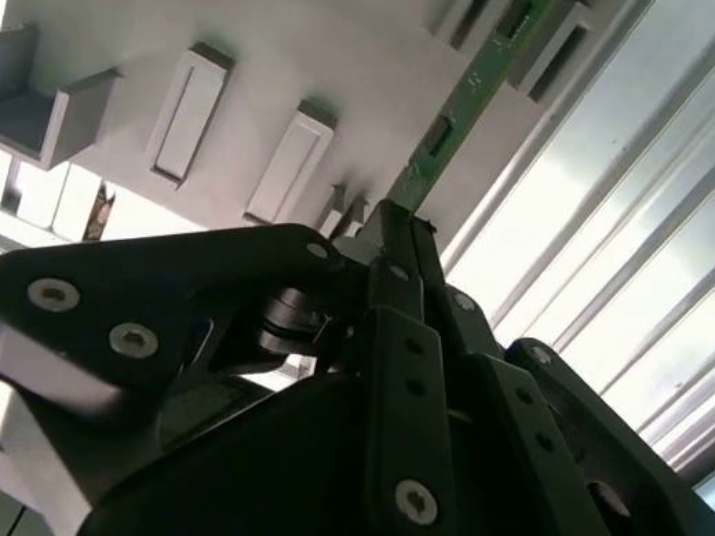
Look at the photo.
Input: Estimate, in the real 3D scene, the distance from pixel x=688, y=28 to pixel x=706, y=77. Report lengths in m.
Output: Around 0.023 metres.
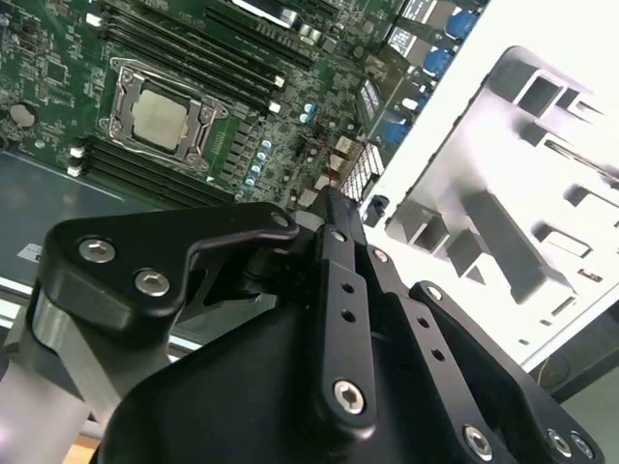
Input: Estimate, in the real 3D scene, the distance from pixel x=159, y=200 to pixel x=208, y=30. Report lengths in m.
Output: Around 0.166 metres.
